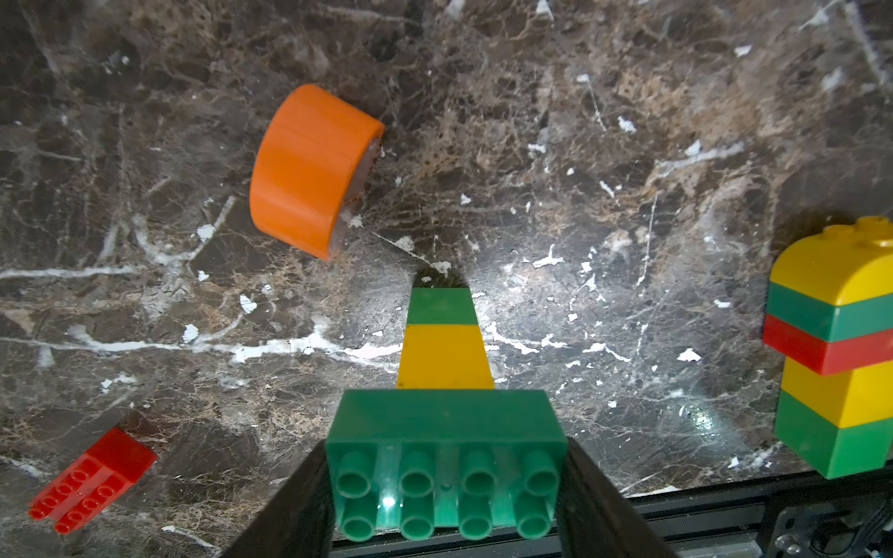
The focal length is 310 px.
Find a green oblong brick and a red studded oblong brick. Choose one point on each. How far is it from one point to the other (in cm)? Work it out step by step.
Green oblong brick: pixel (444, 307), depth ≈ 14.6 cm
Red studded oblong brick: pixel (116, 460), depth ≈ 18.7 cm
Difference across the image ≈ 21.7 cm
Depth difference = 18.7 − 14.6 = 4.1 cm
Straight-line distance = √(difference across the image² + depth difference²) = √(21.7² + 4.1²) = 22.1 cm
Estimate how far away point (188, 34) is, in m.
0.13
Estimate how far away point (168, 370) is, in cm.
18.2
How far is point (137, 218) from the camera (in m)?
0.15
